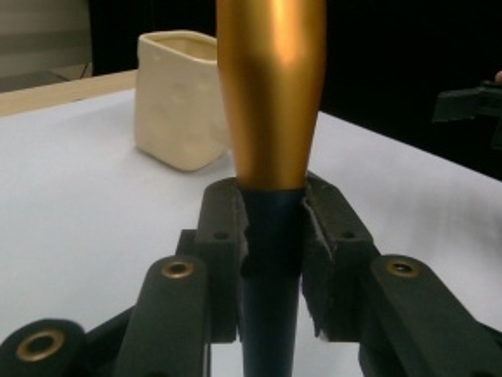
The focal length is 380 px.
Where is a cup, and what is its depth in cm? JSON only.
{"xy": [179, 125], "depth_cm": 32.4}
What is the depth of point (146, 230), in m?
0.279
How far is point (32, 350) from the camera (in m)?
0.058
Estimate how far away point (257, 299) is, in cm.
8.6
